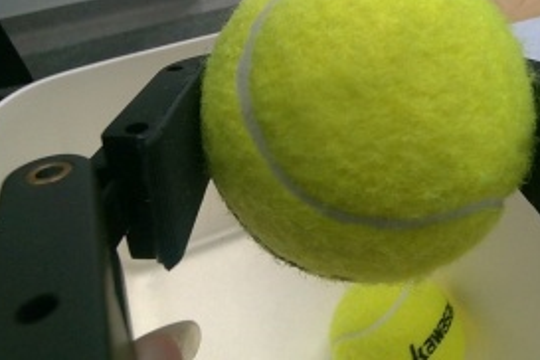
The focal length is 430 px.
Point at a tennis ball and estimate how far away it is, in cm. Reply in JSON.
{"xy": [368, 103], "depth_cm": 7.7}
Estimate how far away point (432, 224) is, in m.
0.08
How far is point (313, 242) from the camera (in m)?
0.08
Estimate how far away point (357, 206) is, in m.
0.08
